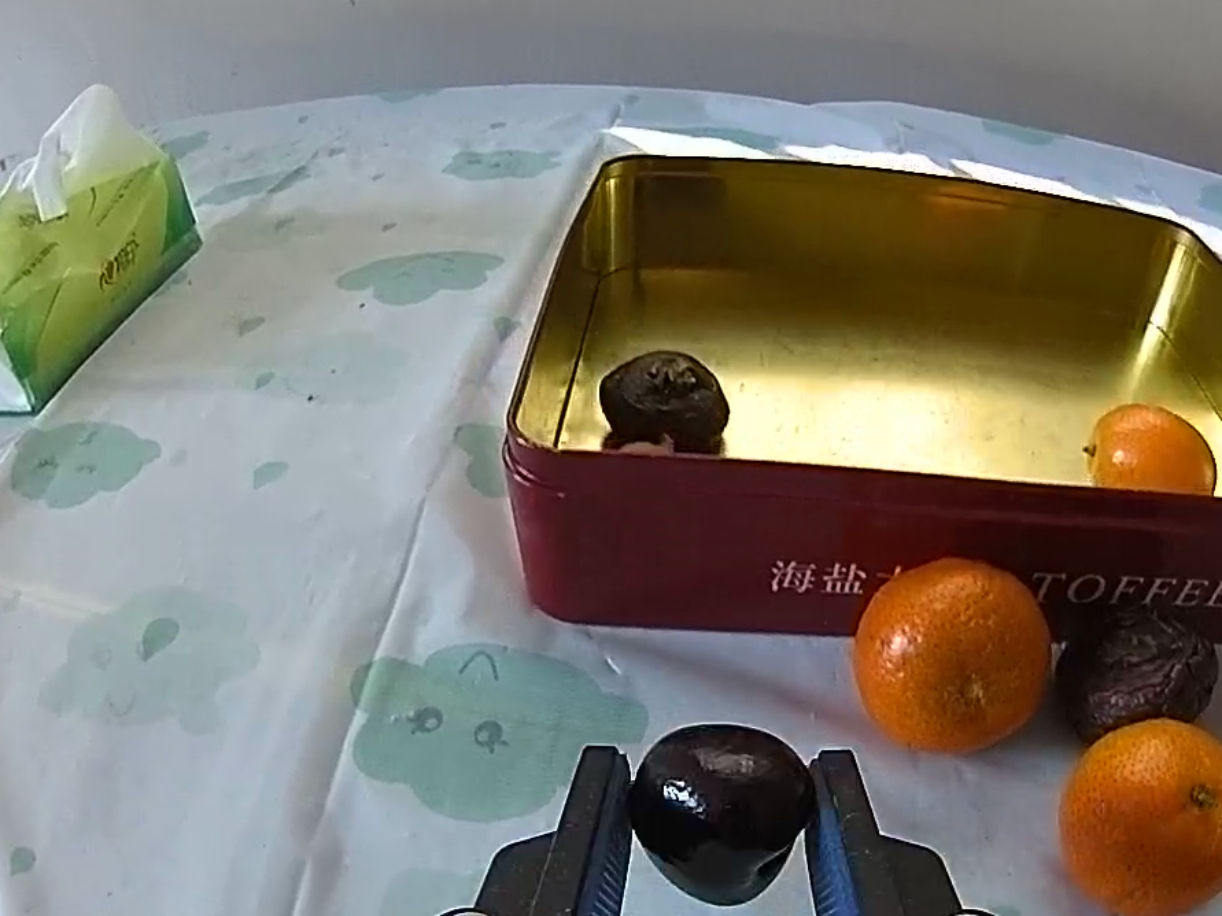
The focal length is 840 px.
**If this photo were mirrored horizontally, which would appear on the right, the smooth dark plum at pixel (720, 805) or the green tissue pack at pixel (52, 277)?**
The green tissue pack

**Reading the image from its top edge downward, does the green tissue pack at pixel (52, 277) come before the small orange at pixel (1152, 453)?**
Yes

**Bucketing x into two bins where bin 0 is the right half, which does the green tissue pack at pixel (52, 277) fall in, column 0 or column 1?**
Column 1

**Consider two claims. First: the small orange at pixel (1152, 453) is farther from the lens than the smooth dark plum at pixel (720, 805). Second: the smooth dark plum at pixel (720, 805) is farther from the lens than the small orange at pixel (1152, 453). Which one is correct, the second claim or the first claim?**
The first claim

